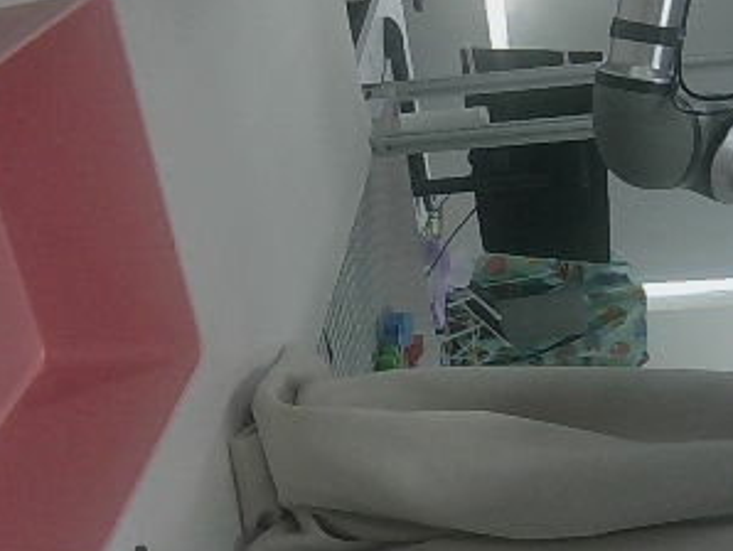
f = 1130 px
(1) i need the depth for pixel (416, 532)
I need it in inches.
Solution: 41.7 in
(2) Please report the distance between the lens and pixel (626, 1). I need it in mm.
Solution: 1238 mm
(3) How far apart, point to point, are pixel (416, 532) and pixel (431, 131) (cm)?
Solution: 91.2 cm
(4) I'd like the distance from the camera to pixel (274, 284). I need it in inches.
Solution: 48.6 in
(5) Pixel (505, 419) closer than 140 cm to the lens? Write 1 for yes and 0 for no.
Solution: 1
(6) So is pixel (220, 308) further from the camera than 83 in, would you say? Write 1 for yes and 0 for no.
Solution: 0
